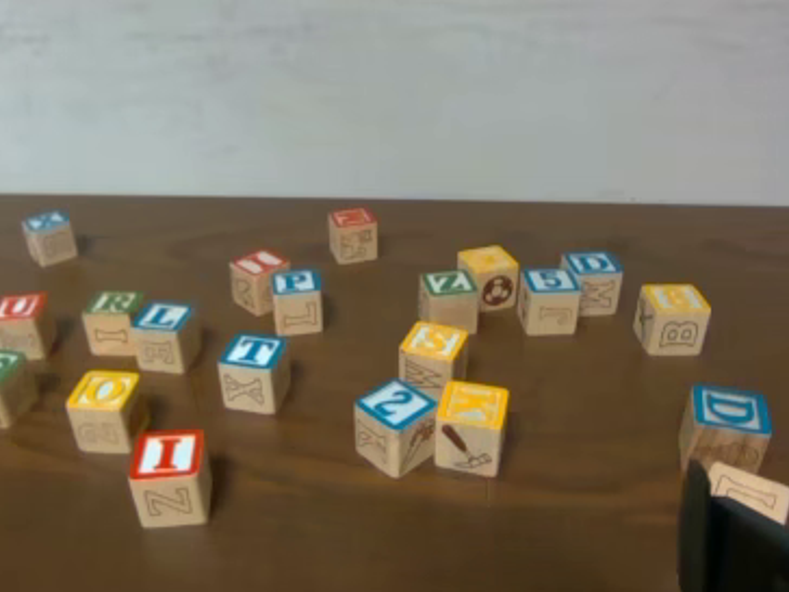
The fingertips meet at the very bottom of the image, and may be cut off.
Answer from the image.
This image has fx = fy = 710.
Q1. to reach the J-marked block located at (727, 426) do the jaws go right? Return a boolean.
A1. true

Q2. you're the gripper. is the red-lettered block located at (18, 317) less than 20 cm from your fingertips? Return a boolean.
A2. false

Q3. Along the gripper's pointing direction, would the J-marked block located at (727, 426) lie beyond a 10 cm advance? Return a boolean.
A3. true

